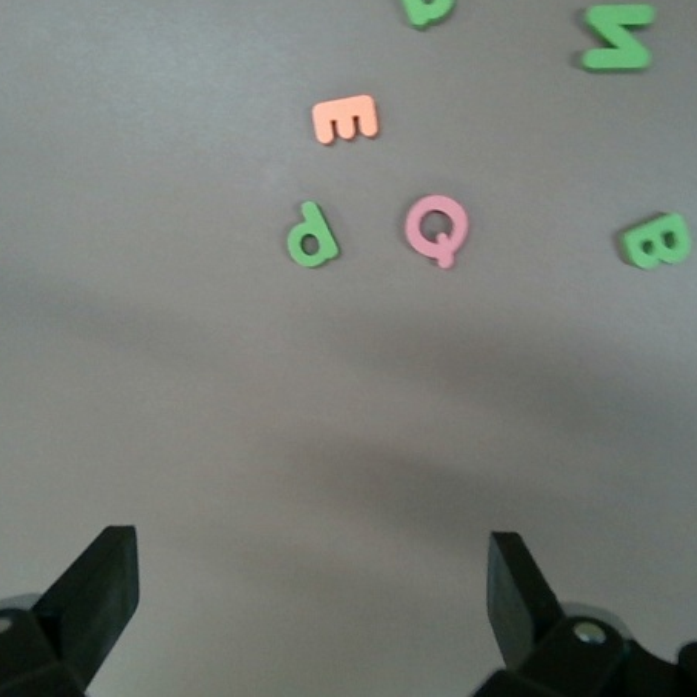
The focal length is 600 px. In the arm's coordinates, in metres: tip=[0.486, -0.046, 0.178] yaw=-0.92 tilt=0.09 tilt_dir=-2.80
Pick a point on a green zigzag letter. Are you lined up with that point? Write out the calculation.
Green zigzag letter: pixel (611, 20)
Spot straight below the gripper: (341, 388)
Gap right in the picture ~ 0.141 m
Gap up in the picture ~ 0.190 m
Picture right, in the arm's axes = (cos(yaw), sin(yaw)) = (cos(-0.92), sin(-0.92)) = (0.606, -0.796)
Picture up, in the arm's axes = (-sin(yaw), cos(yaw)) = (0.796, 0.606)
Move = gap right * picture right + gap up * picture up = 0.141 * (0.606, -0.796) + 0.190 * (0.796, 0.606) = (0.237, 0.003) m
New position = tip + move = (0.486, -0.046) + (0.237, 0.003) = (0.723, -0.043) m
Length of the move = sqrt(0.237**2 + 0.003**2) = 0.237 m
Lined up (within 0.02 m)? 0.237 >= 0.02, so no
